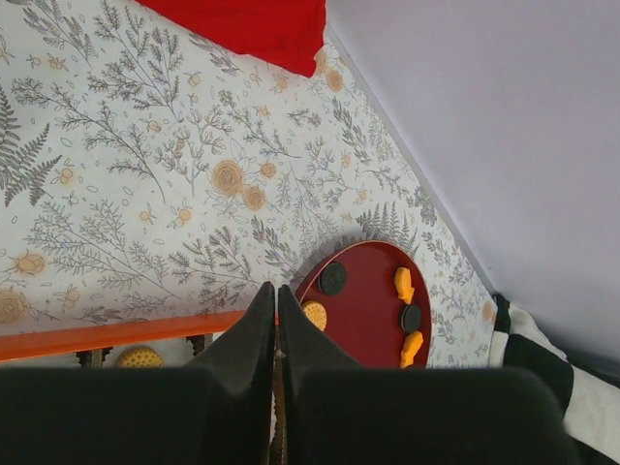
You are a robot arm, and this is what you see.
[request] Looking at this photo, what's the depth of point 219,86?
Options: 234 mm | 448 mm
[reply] 448 mm
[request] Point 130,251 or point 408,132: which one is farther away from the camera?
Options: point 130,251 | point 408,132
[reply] point 408,132
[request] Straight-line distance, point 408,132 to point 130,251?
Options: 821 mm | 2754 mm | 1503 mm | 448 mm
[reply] 448 mm
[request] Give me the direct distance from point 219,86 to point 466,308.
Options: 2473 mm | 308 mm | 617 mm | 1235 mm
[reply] 617 mm
